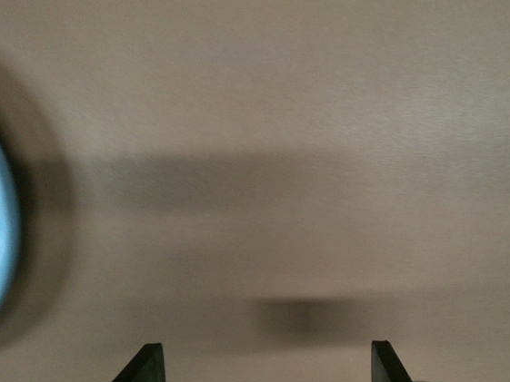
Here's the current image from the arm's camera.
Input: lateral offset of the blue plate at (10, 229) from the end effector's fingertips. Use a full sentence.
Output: The arm's lateral step to align the jaws with the blue plate at (10, 229) is 13.8 centimetres to the left.
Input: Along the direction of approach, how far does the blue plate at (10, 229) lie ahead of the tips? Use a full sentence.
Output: Along where the gripper points, the separation between its tips and the blue plate at (10, 229) is 2.8 centimetres.
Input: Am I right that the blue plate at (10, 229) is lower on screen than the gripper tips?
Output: No.
